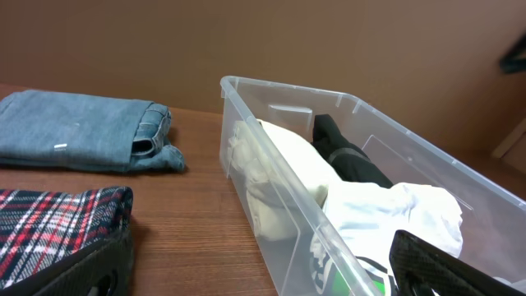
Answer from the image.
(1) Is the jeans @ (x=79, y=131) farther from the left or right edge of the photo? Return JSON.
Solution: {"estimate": "right"}
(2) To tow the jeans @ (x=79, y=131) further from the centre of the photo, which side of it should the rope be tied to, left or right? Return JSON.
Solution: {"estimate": "left"}
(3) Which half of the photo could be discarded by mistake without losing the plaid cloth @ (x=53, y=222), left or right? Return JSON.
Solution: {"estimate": "right"}
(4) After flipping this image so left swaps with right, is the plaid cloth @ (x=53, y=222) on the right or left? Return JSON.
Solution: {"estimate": "right"}
